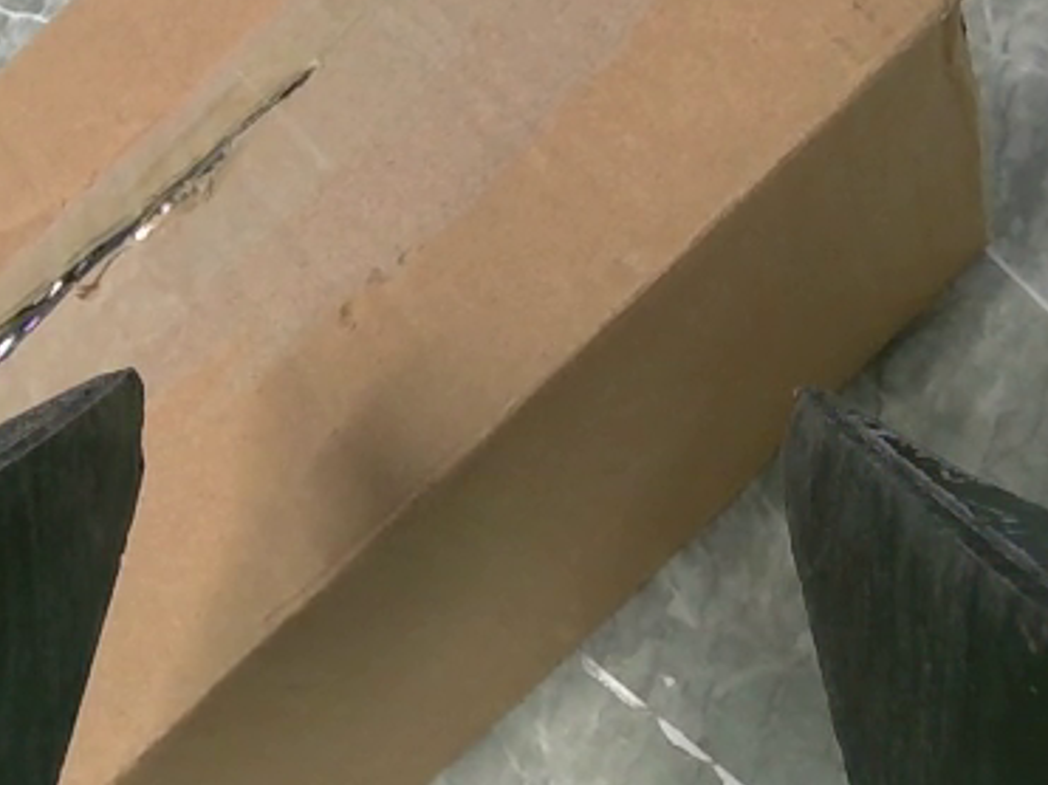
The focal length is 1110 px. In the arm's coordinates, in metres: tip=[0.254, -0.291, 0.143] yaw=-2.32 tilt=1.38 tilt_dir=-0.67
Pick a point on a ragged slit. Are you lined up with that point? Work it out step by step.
Ragged slit: pixel (86, 272)
Where the gripper would land, going straight down: (694, 596)
Error right in the picture ≈ -0.092 m
Error up in the picture ≈ 0.049 m
Picture right, in the arm's axes = (cos(yaw), sin(yaw)) = (cos(-2.32), sin(-2.32)) = (-0.681, -0.732)
Picture up, in the arm's axes = (-sin(yaw), cos(yaw)) = (0.732, -0.681)
Move = error right × picture right + error up × picture up = -0.092 × (-0.681, -0.732) + 0.049 × (0.732, -0.681) = (0.099, 0.034) m
Goal = tip + move = (0.254, -0.291) + (0.099, 0.034) = (0.353, -0.257) m
Length of the move = √(0.099² + 0.034²) = 0.105 m
Lined up (within 0.02 m)? 0.105 ≥ 0.02, so no
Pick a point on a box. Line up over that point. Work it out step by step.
Box: pixel (518, 128)
Where the gripper would land, going straight down: (694, 596)
Error right in the picture ≈ 0.001 m
Error up in the picture ≈ 0.059 m
Picture right, in the arm's axes = (cos(yaw), sin(yaw)) = (cos(-2.32), sin(-2.32)) = (-0.681, -0.732)
Picture up, in the arm's axes = (-sin(yaw), cos(yaw)) = (0.732, -0.681)
Move = error right × picture right + error up × picture up = 0.001 × (-0.681, -0.732) + 0.059 × (0.732, -0.681) = (0.043, -0.041) m
Goal = tip + move = (0.254, -0.291) + (0.043, -0.041) = (0.297, -0.332) m
Length of the move = √(0.043² + (-0.041)²) = 0.059 m
Lined up before moving (within 0.02 m)? 0.059 ≥ 0.02, so no
